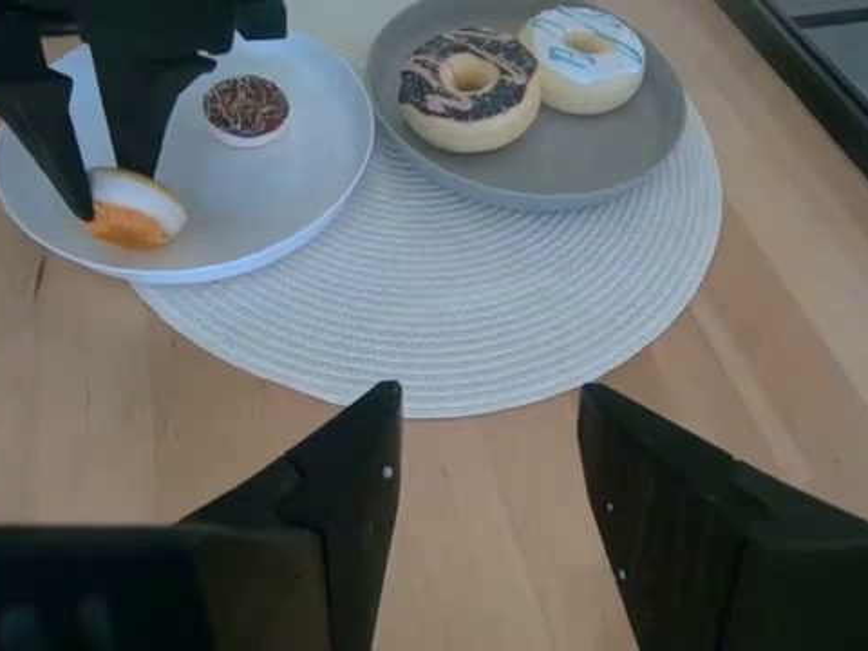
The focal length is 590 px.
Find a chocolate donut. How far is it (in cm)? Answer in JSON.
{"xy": [469, 71], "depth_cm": 33.7}
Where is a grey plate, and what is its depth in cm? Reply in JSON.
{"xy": [577, 160], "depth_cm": 34.2}
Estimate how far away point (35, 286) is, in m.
0.289
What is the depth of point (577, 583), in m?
0.236
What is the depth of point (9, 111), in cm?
22.5
